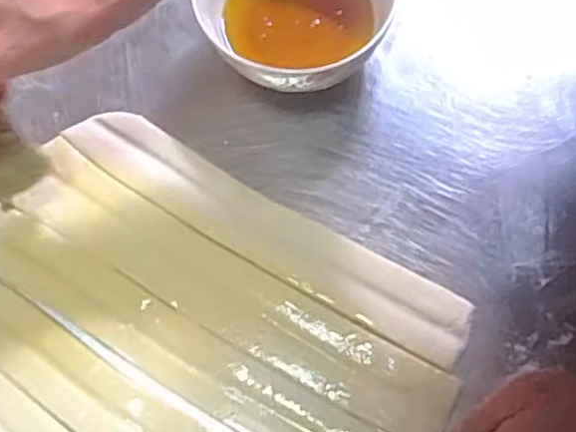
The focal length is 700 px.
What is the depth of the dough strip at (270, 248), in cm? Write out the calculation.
Edge pixels: (78, 123), (465, 342)
Actual size ≈ 31.7 cm
Size in the image = √((465 − 78)² + (342 − 123)²) = 445 px
Depth = focal length × actual size ÷ size in the image = 700 × 31.7 ÷ 445 = 49.9 cm
